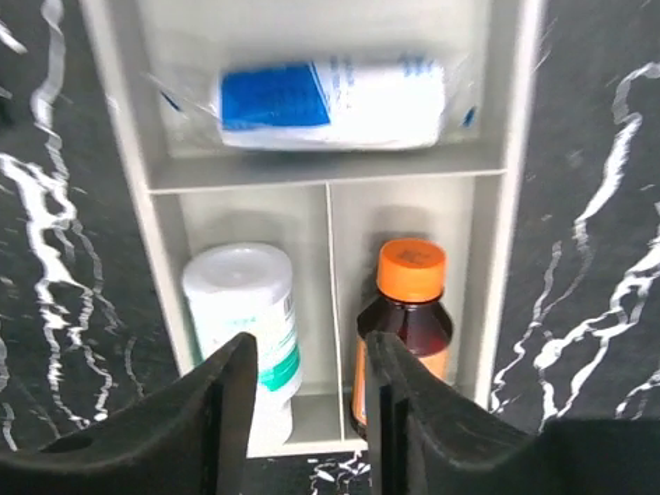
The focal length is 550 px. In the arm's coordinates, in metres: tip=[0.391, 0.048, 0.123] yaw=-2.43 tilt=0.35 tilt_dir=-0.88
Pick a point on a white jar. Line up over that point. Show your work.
White jar: at (238, 284)
Spot straight below the gripper: (314, 193)
Offset right in the picture ≈ -0.031 m
Offset up in the picture ≈ -0.024 m
Picture right, in the arm's axes = (cos(yaw), sin(yaw)) = (cos(-2.43), sin(-2.43)) = (-0.757, -0.653)
Picture up, in the arm's axes = (-sin(yaw), cos(yaw)) = (0.653, -0.757)
Move = offset right × picture right + offset up × picture up = -0.031 × (-0.757, -0.653) + (-0.024) × (0.653, -0.757) = (0.008, 0.038) m
New position = tip + move = (0.391, 0.048) + (0.008, 0.038) = (0.399, 0.086) m
Length of the move = √(0.008² + 0.038²) = 0.039 m
Lined up before the move (within 0.02 m)? 0.039 ≥ 0.02, so no
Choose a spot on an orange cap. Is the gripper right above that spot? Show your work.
Orange cap: at (413, 263)
Spot straight below the gripper: (314, 193)
Offset right in the picture ≈ 0.040 m
Offset up in the picture ≈ -0.019 m
Picture right, in the arm's axes = (cos(yaw), sin(yaw)) = (cos(-2.43), sin(-2.43)) = (-0.757, -0.653)
Picture up, in the arm's axes = (-sin(yaw), cos(yaw)) = (0.653, -0.757)
Move = offset right × picture right + offset up × picture up = 0.040 × (-0.757, -0.653) + (-0.019) × (0.653, -0.757) = (-0.043, -0.012) m
New position = tip + move = (0.391, 0.048) + (-0.043, -0.012) = (0.348, 0.036) m
Length of the move = √((-0.043)² + (-0.012)²) = 0.045 m
Lined up (within 0.02 m)? 0.045 ≥ 0.02, so no
